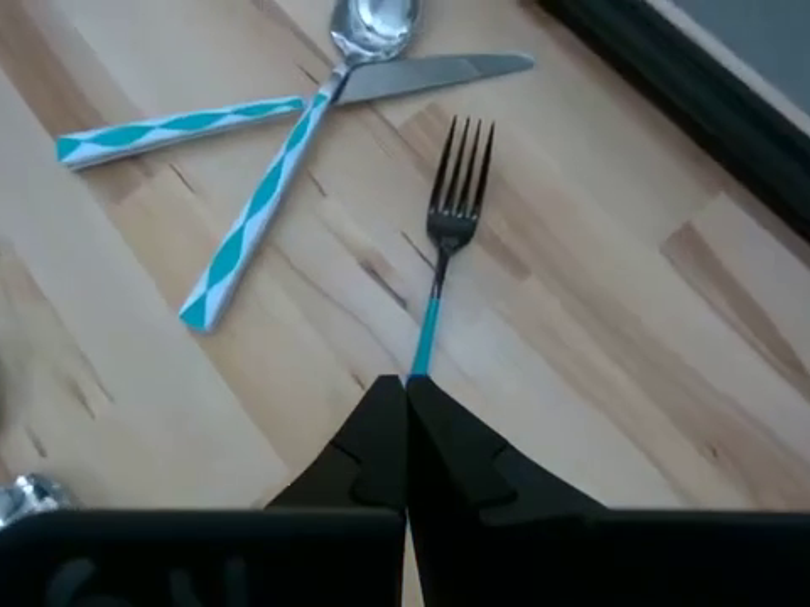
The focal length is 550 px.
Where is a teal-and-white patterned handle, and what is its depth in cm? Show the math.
Pixel: (86, 149)
Edge pixels: (57, 154), (299, 110)
Apparent size = √((299 - 57)² + (154 - 110)²) = 246 px
Real size ≈ 11.7 cm
Distance = focal length × real size / apparent size = 550 × 11.7 / 246 = 26.2 cm
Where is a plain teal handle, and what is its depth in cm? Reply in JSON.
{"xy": [424, 351], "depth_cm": 22.7}
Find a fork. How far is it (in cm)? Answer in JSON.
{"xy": [454, 208], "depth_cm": 24.1}
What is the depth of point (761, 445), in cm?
20.6
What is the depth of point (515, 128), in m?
0.248
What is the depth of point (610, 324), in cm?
22.3
